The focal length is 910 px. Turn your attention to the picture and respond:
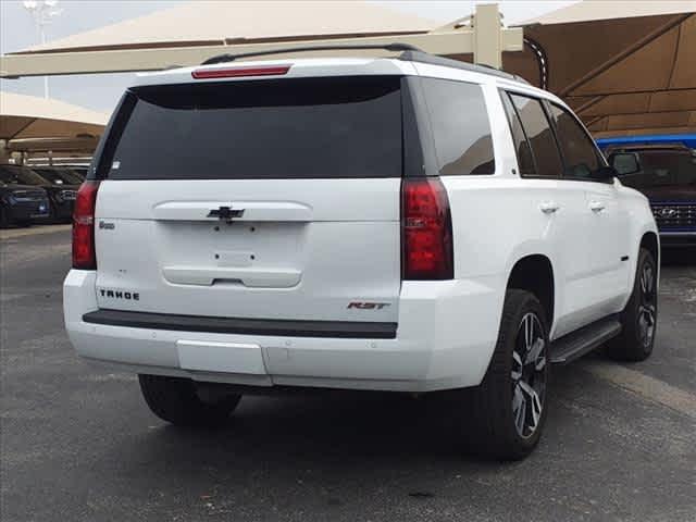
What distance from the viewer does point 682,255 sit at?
1418 cm

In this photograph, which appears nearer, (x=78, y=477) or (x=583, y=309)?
(x=78, y=477)

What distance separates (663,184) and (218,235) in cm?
996

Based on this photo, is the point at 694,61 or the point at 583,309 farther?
the point at 694,61

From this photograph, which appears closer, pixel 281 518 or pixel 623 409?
pixel 281 518

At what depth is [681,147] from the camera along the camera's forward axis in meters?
12.9

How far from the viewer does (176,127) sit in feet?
13.4

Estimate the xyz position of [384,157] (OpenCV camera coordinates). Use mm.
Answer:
(148, -423, 3719)

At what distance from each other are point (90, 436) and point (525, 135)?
2848 mm

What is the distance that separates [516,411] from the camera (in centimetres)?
429

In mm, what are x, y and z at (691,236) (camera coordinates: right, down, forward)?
(4462, -318, 11875)

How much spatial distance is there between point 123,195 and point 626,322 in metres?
3.72

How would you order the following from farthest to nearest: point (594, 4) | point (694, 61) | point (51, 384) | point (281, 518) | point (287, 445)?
point (694, 61), point (594, 4), point (51, 384), point (287, 445), point (281, 518)

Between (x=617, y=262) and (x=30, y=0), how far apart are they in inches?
1990

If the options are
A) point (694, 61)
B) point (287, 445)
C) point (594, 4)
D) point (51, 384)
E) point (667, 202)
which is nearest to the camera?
point (287, 445)

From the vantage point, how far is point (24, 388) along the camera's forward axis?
20.4 ft

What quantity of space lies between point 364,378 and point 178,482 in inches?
45.1

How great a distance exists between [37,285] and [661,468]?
10.1 m

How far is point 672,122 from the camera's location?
30.3m

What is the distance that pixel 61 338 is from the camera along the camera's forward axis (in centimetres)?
820

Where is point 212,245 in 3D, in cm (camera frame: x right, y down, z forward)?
(-58, -7, 390)

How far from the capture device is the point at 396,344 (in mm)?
3586

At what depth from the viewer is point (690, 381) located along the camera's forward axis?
5.93 meters
